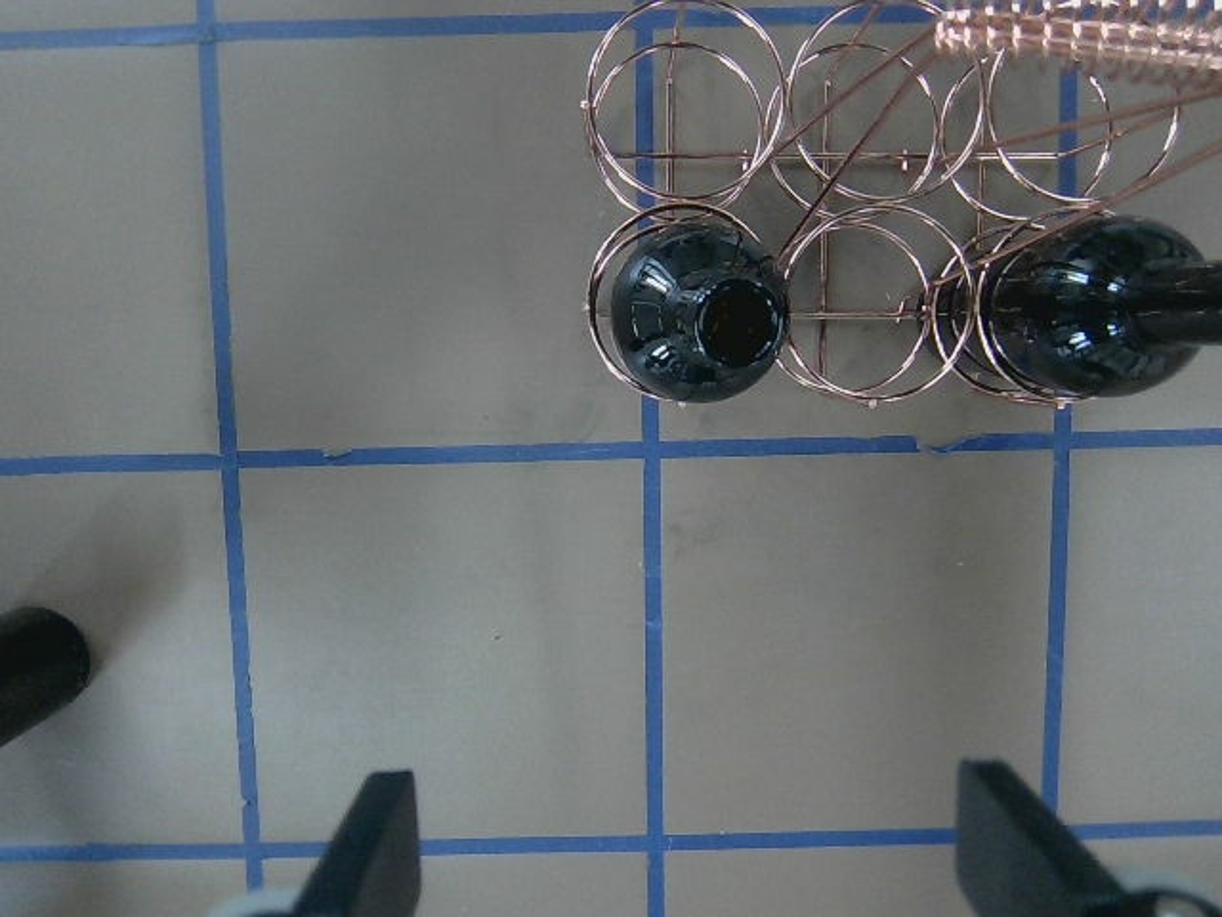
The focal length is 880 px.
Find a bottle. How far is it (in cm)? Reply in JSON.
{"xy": [697, 295], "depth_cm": 25.8}
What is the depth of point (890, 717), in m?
0.521
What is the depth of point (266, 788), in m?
0.526
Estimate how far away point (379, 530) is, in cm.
51.0
